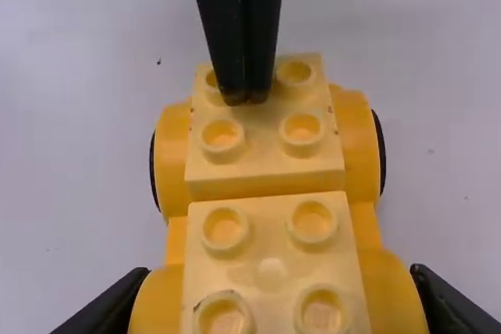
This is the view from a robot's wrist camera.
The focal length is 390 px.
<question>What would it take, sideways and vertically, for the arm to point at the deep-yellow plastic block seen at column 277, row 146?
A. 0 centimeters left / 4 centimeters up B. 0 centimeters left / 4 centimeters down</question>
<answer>A</answer>
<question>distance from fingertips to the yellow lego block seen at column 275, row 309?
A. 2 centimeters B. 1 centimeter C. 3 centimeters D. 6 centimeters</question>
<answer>C</answer>
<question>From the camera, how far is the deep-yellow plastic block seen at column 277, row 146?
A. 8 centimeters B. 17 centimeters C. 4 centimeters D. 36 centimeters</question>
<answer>A</answer>
